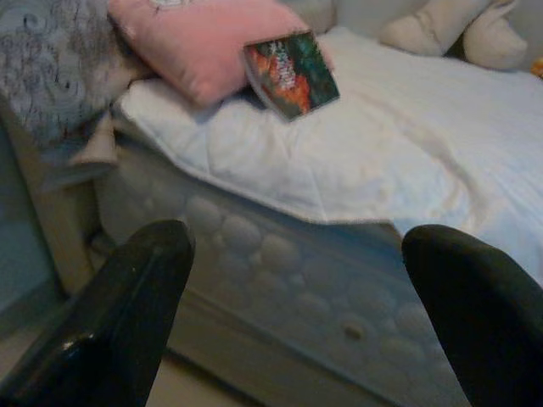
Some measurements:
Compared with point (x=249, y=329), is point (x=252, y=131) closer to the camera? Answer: Yes
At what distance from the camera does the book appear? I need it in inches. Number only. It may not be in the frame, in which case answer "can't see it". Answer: 23.6
